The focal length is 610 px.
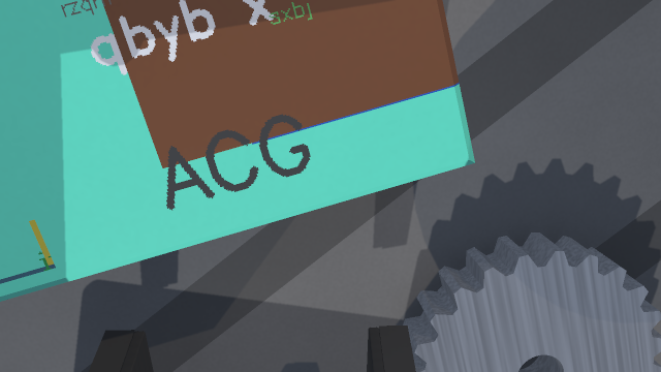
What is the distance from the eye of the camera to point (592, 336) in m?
0.125

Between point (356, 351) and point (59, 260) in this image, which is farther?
point (356, 351)

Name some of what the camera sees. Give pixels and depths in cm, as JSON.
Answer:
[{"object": "gear", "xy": [536, 313], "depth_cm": 12.2}]

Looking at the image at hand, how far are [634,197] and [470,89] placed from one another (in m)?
0.044

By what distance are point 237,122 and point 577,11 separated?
0.276 ft

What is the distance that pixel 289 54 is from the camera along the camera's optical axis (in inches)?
2.39

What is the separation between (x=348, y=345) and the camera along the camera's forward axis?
0.430 ft

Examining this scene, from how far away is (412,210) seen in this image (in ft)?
0.408

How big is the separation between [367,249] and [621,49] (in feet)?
0.211

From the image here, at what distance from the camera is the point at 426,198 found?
124mm

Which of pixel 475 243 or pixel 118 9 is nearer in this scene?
pixel 118 9

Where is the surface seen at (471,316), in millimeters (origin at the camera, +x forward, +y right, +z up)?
(120, 28, -26)

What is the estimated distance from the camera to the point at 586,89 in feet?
0.399

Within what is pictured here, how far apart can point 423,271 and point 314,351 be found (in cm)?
2.9

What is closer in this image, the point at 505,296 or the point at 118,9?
the point at 118,9

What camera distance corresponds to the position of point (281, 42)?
60 millimetres

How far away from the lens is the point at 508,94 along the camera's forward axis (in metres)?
0.120

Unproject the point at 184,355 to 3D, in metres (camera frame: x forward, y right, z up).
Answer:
(0.127, -0.031, -0.036)
